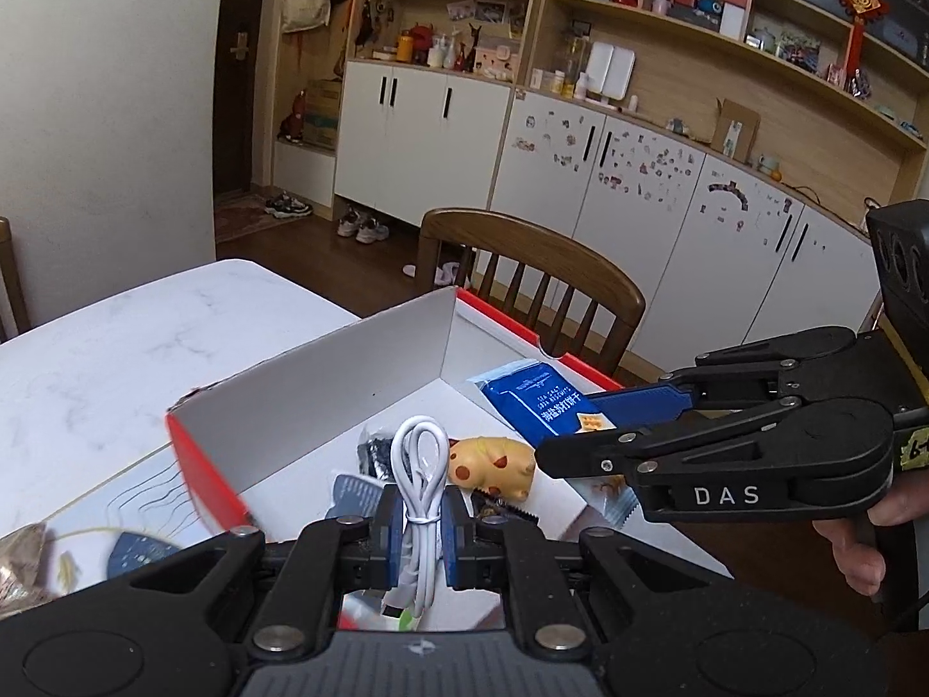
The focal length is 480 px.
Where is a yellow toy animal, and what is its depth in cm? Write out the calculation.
Position in the image: (490, 465)
Opposite edges: (484, 491), (498, 437)
Size in pixels = √((498 - 484)² + (491 - 437)²) = 56 px
Actual size ≈ 4.4 cm
Distance from the camera = focal length · actual size / size in pixels = 480 · 4.4 / 56 = 37.7 cm
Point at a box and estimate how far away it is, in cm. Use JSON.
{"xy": [736, 124], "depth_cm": 135.6}
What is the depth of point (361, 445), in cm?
38.7
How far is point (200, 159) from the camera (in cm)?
112.3
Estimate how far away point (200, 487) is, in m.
0.268
